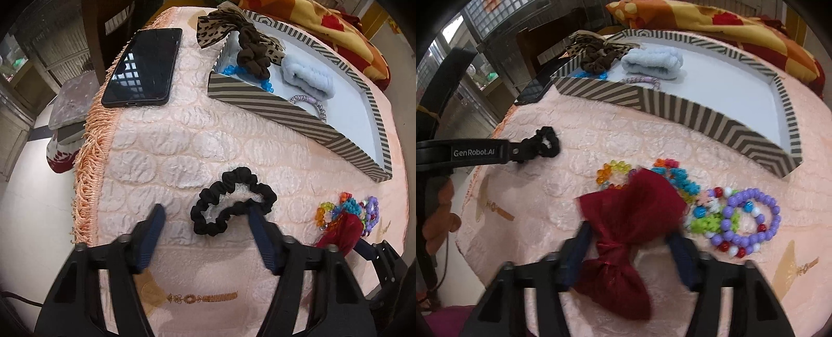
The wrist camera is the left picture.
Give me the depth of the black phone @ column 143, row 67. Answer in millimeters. 147
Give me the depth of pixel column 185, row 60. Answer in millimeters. 163
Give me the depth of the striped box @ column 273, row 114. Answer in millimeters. 142
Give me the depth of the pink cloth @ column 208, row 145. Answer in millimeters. 138
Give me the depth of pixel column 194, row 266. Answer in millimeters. 113
